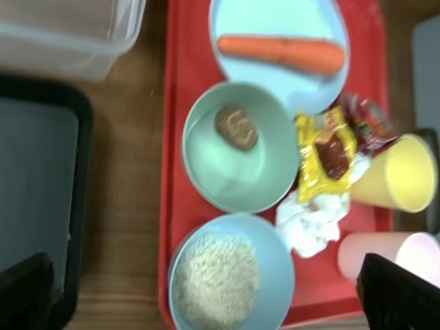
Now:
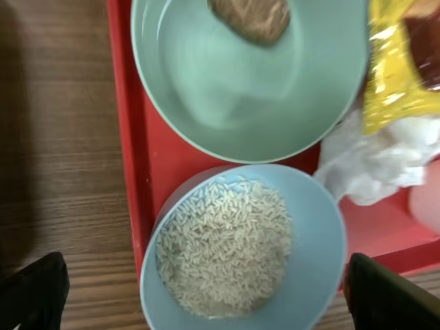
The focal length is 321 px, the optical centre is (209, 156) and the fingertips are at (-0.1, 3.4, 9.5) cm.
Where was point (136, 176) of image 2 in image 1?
[166, 222]
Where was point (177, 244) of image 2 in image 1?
[185, 273]
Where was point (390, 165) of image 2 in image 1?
[316, 223]
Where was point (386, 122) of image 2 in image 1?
[310, 195]
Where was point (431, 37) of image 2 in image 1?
[328, 153]
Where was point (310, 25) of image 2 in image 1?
[268, 143]
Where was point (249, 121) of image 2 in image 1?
[233, 194]
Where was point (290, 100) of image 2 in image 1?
[257, 183]
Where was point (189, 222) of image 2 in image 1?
[194, 258]
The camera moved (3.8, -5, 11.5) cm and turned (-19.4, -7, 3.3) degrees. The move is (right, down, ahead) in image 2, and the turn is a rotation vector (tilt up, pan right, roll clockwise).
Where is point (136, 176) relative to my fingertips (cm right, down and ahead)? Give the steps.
Same point in image 1: (166, 222)
Lens distortion: small
Without the rotation = (166, 222) rotated by (19.4, 7, -3.3) degrees = (207, 113)
Parallax in x = 207 − 136 = 71 px
Pixels from centre = 207 − 209 = -2 px
Depth = (focal length × move right − pixels from centre × move ahead) ÷ parallax = (321 × 3.8 − (-2) × 11.5) ÷ 71 = (1219.8 − (-23)) ÷ 71 = 1242.8 ÷ 71 = 17.5 cm
Right of the camera = (x − centre x) × depth ÷ focal length = (136 − 209) × 17.5 ÷ 321 = -4.0 cm
Down from the camera = (y − centre y) × depth ÷ focal length = (176 − 156) × 17.5 ÷ 321 = 1.1 cm
From the fingertips = (right, down, depth) − fingertips = (-4.0, 1.1, 17.5) − (-0.1, 3.4, 9.5) = (-3.9, -2.3, 8.0) cm
Between the fingers? no
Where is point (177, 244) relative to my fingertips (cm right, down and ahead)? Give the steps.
Same point in image 1: (185, 273)
Lens distortion: small
Without the rotation = (185, 273) rotated by (19.4, 7, -3.3) degrees = (228, 159)
Parallax in y = 159 − 244 = -85 px
Pixels from centre = 159 − 156 = 3 px
Depth = (focal length × move down − pixels from centre × move ahead) ÷ parallax = (321 × (-5) − 3 × 11.5) ÷ (-85) = (-1605 − 34.5) ÷ (-85) = -1639.5 ÷ (-85) = 19.3 cm
Right of the camera = (x − centre x) × depth ÷ focal length = (177 − 209) × 19.3 ÷ 321 = -1.9 cm
Down from the camera = (y − centre y) × depth ÷ focal length = (244 − 156) × 19.3 ÷ 321 = 5.3 cm
From the fingertips = (right, down, depth) − fingertips = (-1.9, 5.3, 19.3) − (-0.1, 3.4, 9.5) = (-1.8, 1.9, 9.8) cm
Between the fingers? no
